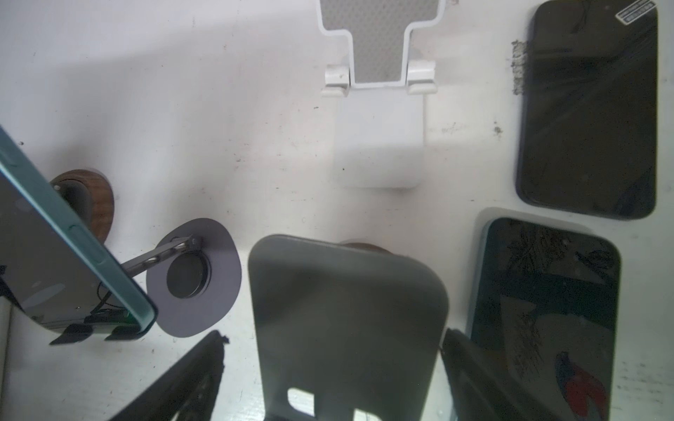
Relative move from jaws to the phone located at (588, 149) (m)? It's 0.165 m right, 0.051 m up and 0.092 m forward.
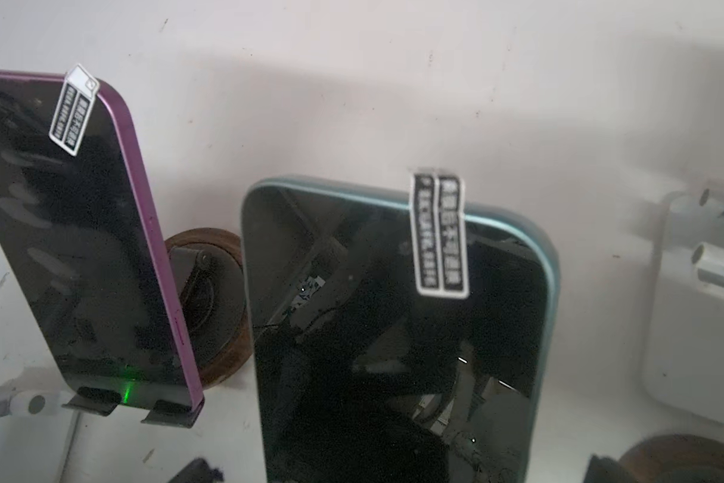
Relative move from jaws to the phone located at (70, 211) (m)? It's 0.127 m left, 0.032 m up and 0.078 m forward.
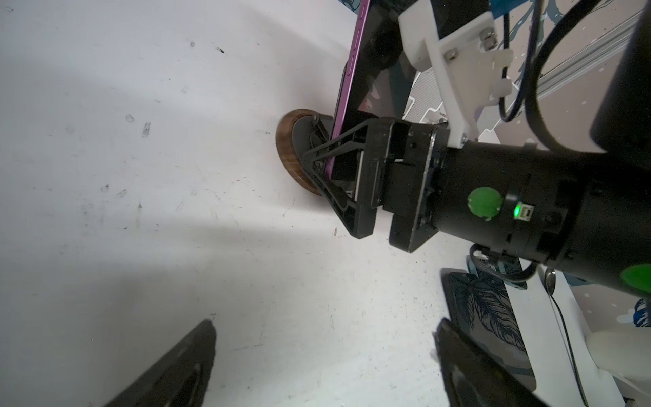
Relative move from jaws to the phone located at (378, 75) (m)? It's 0.040 m right, 0.088 m up and 0.124 m forward.
